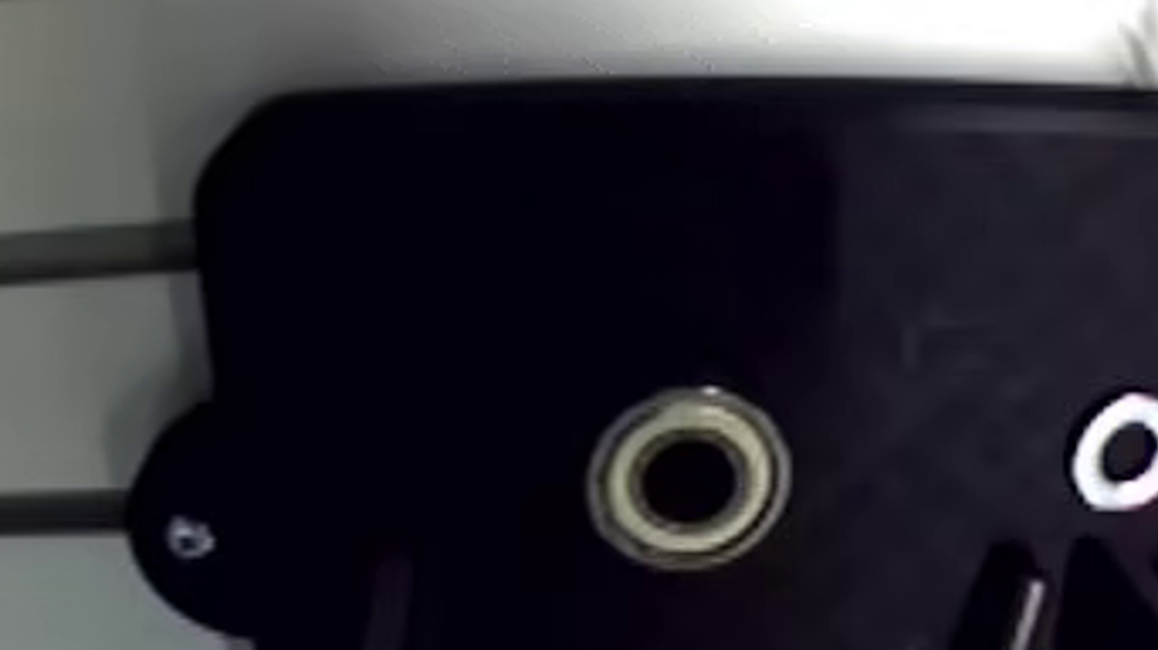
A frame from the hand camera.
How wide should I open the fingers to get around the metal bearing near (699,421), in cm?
3.4 centimeters
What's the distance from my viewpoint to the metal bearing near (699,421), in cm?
21.0 centimeters
